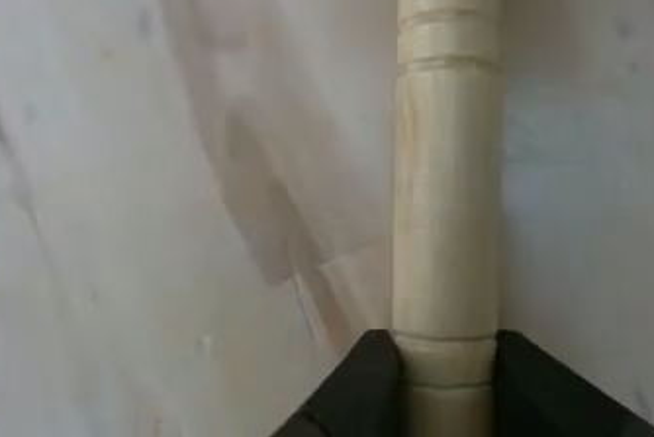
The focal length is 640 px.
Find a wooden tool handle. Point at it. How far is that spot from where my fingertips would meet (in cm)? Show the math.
Where the fingertips would meet: at (446, 359), depth ≈ 11.0 cm
Wooden tool handle: at (449, 95), depth ≈ 9.2 cm
Forward = object depth − fingertip depth = 9.2 − 11.0 = -1.8 cm
Right of the fingertips ≈ -0.1 cm
Down from the fingertips ≈ -4.1 cm
Distance = √(forward² + right² + down²) = √((-1.8)² + (-0.1)² + (-4.1)²) = 4.5 cm
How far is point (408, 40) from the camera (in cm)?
9.5
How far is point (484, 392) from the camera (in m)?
0.095
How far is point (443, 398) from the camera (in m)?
0.093
